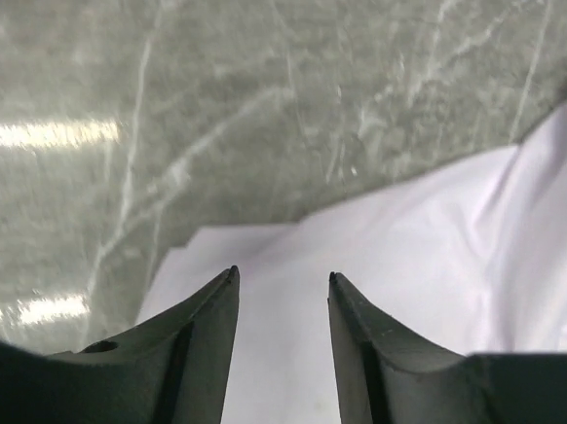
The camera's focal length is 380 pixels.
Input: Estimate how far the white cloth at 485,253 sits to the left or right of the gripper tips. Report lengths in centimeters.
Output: Right 17.0 centimeters
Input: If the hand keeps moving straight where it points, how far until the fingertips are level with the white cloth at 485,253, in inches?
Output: Approx. 4.8 inches
